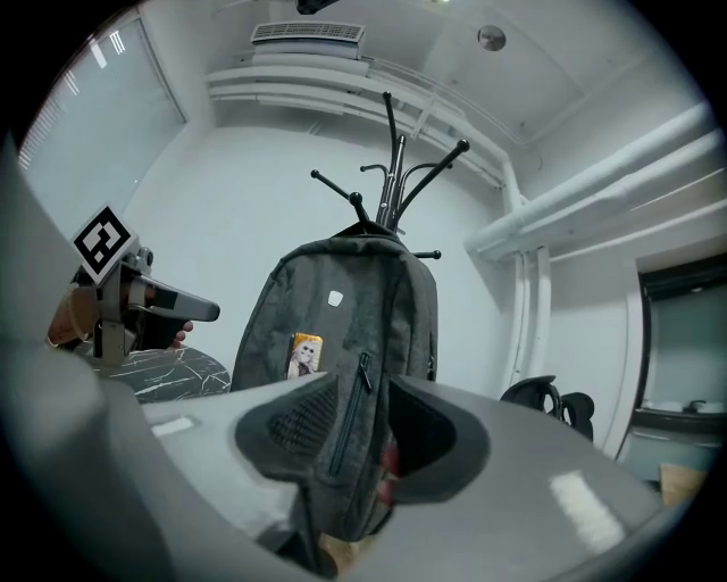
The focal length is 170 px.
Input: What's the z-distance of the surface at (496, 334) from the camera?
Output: About 130.5 centimeters
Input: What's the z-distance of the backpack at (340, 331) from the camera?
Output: About 23.2 centimeters
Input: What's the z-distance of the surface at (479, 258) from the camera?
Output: About 137.2 centimeters
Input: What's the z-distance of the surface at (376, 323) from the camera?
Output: About 21.8 centimeters
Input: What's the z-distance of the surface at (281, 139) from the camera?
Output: About 113.0 centimeters
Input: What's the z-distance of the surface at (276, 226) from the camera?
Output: About 102.0 centimeters
